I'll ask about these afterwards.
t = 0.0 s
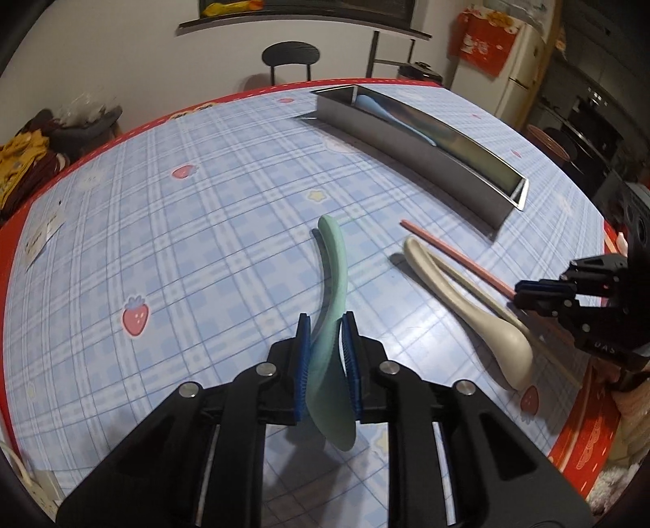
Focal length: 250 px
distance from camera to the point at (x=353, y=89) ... 314mm.
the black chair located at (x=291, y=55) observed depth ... 770mm.
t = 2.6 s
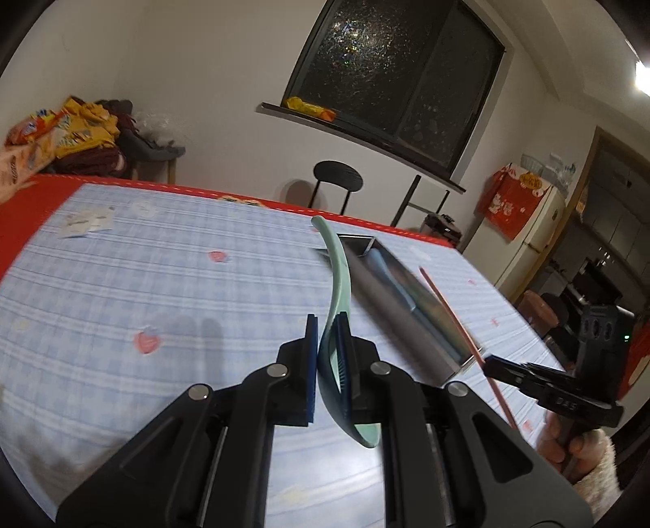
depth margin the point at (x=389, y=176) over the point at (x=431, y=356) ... 1177mm.
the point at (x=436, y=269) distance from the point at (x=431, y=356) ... 339mm.
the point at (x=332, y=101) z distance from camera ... 1161mm.
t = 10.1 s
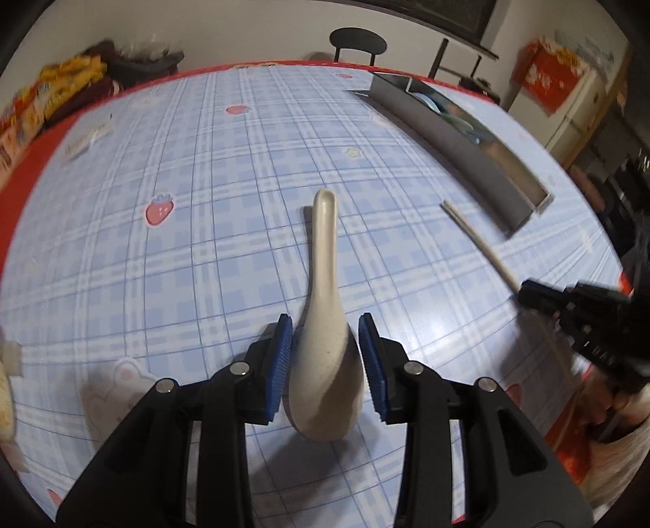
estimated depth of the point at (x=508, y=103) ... 1346mm.
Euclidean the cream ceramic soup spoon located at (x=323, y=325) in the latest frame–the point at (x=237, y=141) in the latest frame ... 184mm.
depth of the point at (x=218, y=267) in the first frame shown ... 163mm.
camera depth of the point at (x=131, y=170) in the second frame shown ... 685mm.
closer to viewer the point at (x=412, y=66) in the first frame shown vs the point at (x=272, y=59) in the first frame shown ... The point at (x=272, y=59) in the first frame shown.
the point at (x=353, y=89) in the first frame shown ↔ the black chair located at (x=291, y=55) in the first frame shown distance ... 767mm.
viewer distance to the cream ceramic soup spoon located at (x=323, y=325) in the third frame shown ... 123mm.
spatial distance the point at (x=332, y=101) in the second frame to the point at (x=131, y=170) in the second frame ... 1048mm.
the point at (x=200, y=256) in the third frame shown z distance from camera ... 142mm.
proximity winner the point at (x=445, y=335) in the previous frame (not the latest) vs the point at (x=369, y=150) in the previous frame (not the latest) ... The point at (x=445, y=335) in the previous frame (not the latest).
